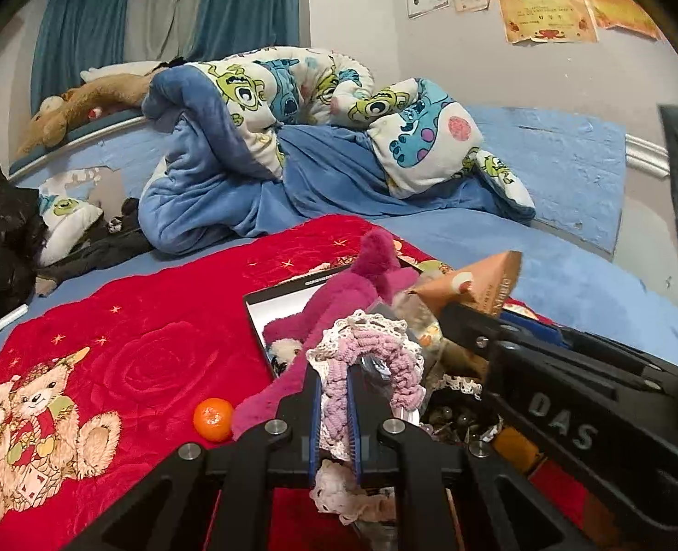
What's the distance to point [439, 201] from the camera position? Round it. Approximately 0.81 m
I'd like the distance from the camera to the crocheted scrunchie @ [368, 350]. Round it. Approximately 0.12 m
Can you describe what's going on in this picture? A black gripper is holding a pink and white scrunchie above a bed with a red blanket on it. Behind the scrunchie are a fuzzy pink item and an open box, with other small things nearby. A blue comforter with cartoon monsters is bunched up at the back of the bed.
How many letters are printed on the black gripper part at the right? There are three letters printed on it.
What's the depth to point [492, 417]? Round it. Approximately 0.14 m
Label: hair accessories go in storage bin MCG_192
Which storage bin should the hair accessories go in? The hair accessories should go in storage bin MCG_192.
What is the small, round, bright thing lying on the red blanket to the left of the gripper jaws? A small orange or tangerine
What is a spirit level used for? A spirit level is used to check whether a surface is perfectly horizontal or vertical.
